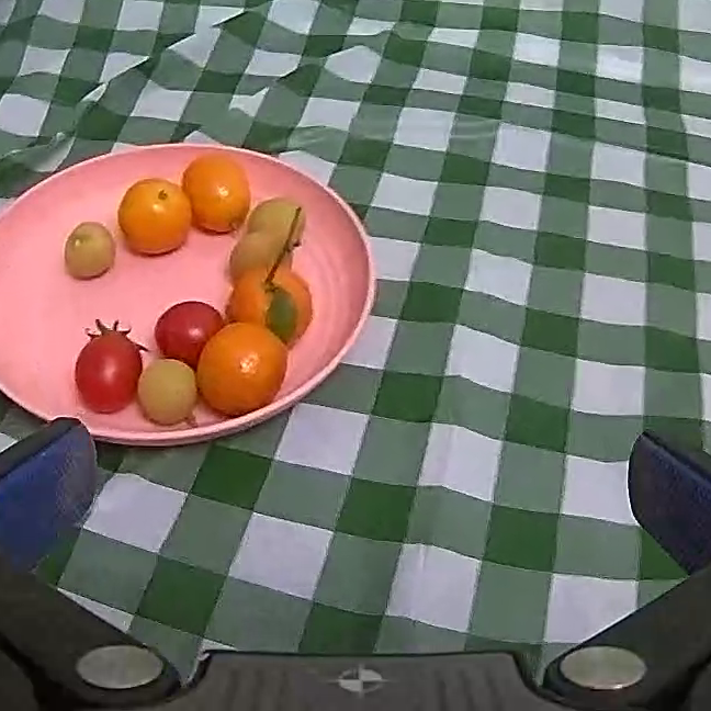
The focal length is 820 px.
Please check if the small round orange fruit at (155, 207)'s width goes beyond 1.1 inches.
[A] Yes [B] No
[A] Yes
